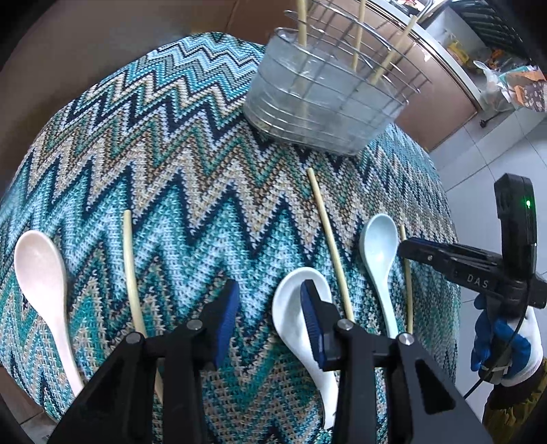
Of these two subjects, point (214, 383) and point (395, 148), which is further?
point (395, 148)

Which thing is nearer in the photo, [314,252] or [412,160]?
[314,252]

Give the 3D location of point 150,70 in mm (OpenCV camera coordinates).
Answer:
(-143, -191, 166)

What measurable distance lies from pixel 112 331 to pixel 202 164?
0.131 meters

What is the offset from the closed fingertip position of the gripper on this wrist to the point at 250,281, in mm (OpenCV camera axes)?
(-12, -3, -1)

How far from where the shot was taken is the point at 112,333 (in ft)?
0.278

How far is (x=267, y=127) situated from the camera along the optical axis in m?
0.174

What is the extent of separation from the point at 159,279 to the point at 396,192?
273mm

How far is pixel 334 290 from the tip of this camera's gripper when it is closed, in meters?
0.052

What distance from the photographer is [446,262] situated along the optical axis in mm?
131

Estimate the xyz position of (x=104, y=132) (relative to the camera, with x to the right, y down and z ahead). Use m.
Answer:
(-0.143, -0.085, 0.124)

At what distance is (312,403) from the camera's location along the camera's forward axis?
0.356 feet

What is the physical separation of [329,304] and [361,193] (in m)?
0.147

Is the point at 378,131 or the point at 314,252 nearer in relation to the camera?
the point at 314,252

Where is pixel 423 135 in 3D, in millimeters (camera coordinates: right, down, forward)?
(778, -483, 779)

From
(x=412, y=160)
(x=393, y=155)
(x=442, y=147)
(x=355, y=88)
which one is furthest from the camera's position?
(x=442, y=147)

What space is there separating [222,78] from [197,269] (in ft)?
0.738

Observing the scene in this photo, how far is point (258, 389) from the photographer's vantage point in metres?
0.103

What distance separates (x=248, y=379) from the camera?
0.104 metres

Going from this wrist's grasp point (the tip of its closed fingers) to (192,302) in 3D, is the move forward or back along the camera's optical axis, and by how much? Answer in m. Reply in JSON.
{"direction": "back", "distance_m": 0.019}

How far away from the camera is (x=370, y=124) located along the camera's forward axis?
16.5 cm

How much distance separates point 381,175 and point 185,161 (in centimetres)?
22.6

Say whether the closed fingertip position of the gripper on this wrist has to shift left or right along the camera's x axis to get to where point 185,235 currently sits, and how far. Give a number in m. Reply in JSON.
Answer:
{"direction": "left", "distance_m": 0.053}

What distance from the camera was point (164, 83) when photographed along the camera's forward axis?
0.168 metres

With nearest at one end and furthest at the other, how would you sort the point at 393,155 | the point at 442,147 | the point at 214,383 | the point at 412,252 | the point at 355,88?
the point at 214,383 → the point at 355,88 → the point at 412,252 → the point at 393,155 → the point at 442,147

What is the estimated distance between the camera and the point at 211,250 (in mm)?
127

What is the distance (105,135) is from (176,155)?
0.247 ft
